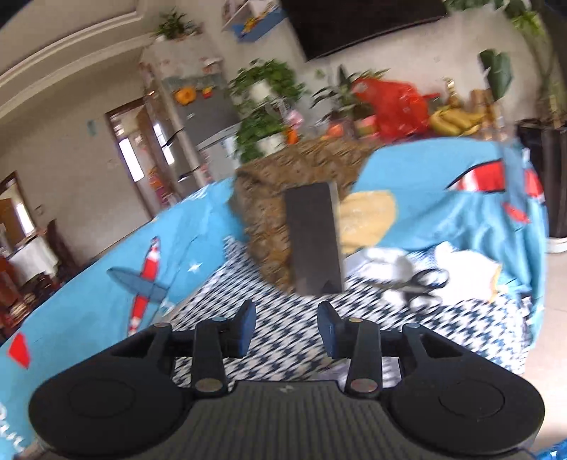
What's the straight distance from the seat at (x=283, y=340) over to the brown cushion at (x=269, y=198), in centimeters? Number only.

20.4

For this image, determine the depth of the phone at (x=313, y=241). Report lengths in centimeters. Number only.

37.2

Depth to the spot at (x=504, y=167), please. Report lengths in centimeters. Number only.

22.0

